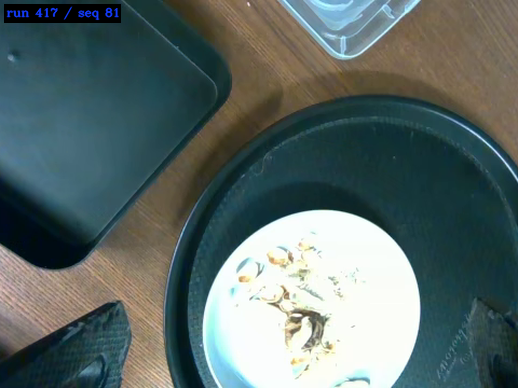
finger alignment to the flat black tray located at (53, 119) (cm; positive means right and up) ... -18.3, 1.0
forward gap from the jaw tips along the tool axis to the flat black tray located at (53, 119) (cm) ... 18.3
